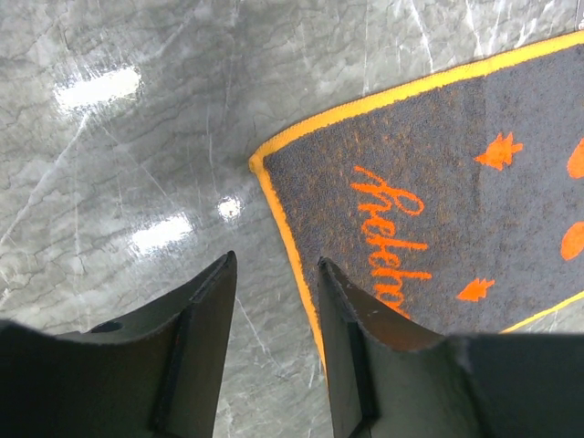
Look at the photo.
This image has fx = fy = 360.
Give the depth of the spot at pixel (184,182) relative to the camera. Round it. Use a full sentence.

The camera is separated from the spot at pixel (184,182) by 20 cm.

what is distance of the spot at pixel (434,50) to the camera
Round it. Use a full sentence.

The range from the camera to the spot at pixel (434,50) is 21 cm.

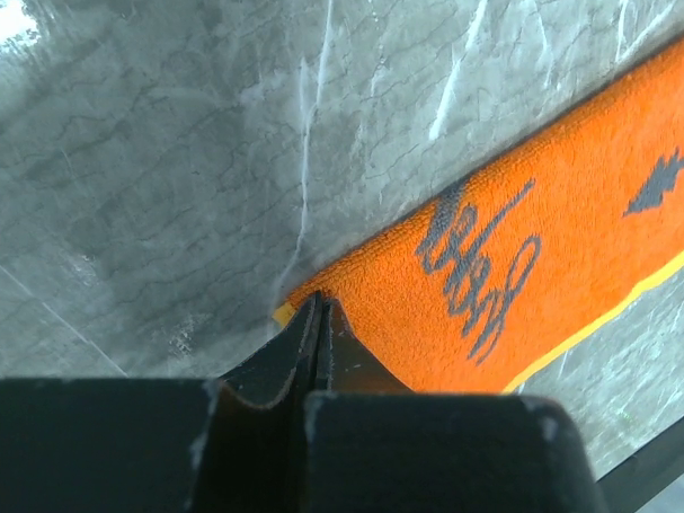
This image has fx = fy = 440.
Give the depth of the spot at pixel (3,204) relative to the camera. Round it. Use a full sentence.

The camera is separated from the spot at pixel (3,204) by 10 cm.

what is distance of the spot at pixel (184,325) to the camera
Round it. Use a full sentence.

The range from the camera to the spot at pixel (184,325) is 14 cm.

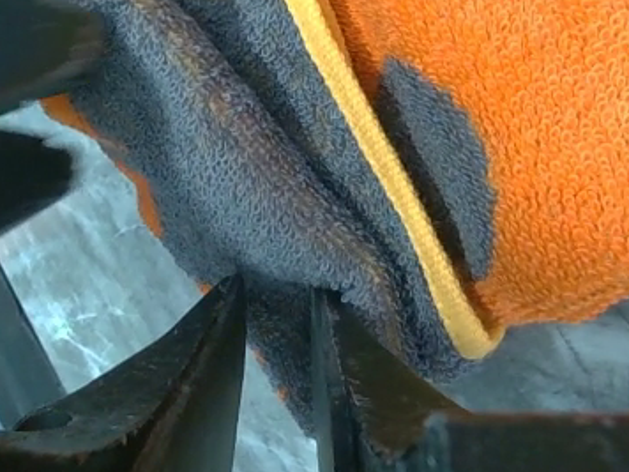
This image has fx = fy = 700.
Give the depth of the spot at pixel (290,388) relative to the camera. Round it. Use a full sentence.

The camera is separated from the spot at pixel (290,388) by 15 cm.

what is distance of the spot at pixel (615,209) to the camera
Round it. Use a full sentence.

The range from the camera to the spot at pixel (615,209) is 9 cm.

